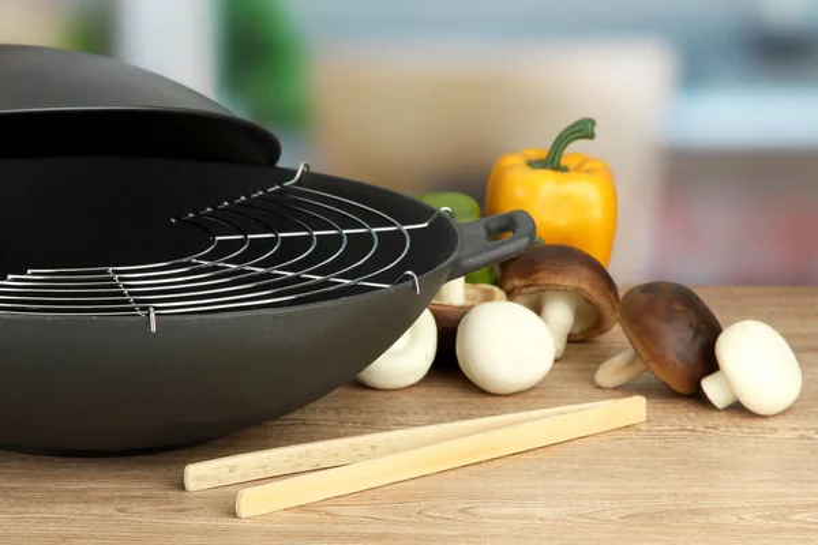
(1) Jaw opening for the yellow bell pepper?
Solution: About 0.08 metres, judging by the image.
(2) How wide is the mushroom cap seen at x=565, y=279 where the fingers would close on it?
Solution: 0.06 metres or so.
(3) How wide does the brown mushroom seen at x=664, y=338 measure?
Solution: 0.06 metres, roughly.
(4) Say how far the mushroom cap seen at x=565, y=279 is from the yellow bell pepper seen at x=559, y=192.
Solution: 0.12 metres
